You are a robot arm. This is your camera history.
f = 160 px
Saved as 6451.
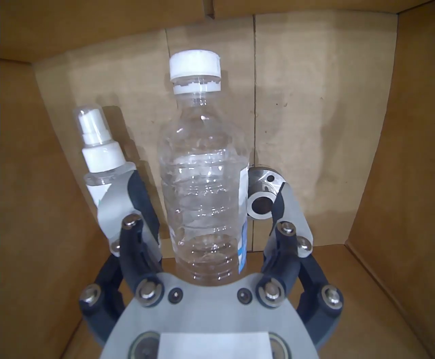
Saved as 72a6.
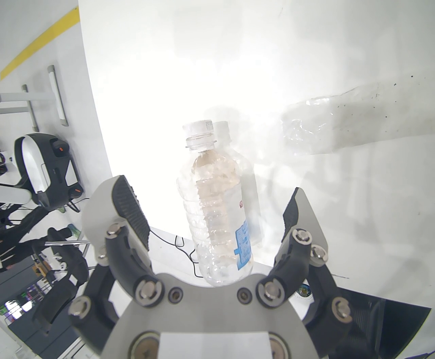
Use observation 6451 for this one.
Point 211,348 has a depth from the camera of 5 centimetres.
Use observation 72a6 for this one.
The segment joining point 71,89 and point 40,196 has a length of 95 centimetres.
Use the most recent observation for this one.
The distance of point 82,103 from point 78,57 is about 30 centimetres.
